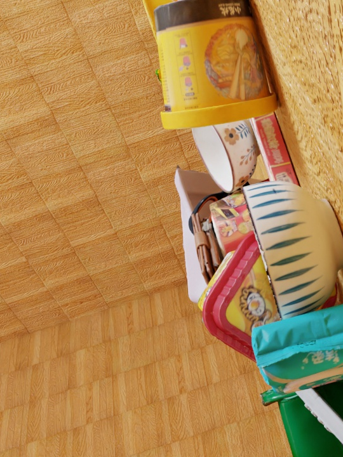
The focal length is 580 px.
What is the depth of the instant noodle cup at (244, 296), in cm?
60.1
